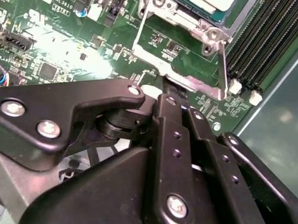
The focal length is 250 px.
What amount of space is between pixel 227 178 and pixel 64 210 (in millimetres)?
52

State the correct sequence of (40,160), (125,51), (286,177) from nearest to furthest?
(40,160) → (286,177) → (125,51)

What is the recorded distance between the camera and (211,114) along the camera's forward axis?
0.715 feet

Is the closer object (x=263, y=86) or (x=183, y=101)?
(x=183, y=101)

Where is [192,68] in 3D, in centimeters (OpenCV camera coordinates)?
(3.4, -3.4, 19.8)

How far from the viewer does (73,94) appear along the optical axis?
0.090 metres

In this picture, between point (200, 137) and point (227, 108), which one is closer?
point (200, 137)

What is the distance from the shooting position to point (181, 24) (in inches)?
6.94

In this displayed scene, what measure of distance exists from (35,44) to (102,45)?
50 millimetres

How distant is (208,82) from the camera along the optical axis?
0.204m

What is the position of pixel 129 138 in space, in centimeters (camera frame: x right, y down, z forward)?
(-0.9, 1.2, 11.4)

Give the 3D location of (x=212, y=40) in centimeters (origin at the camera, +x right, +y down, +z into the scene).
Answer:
(4.8, -5.3, 18.4)

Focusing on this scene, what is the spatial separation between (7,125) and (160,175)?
4.3 centimetres

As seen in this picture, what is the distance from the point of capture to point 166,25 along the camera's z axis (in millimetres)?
181

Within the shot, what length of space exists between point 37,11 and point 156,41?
0.087 metres

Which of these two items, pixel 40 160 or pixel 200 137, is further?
pixel 200 137

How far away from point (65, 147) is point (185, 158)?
1.51 inches

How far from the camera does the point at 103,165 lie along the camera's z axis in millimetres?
76

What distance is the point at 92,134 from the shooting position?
0.349 ft

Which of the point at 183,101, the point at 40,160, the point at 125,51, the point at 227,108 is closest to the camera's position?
the point at 40,160

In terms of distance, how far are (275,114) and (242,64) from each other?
0.150 ft

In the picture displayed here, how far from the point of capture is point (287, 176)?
160 millimetres

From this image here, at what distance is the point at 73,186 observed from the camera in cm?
6.4
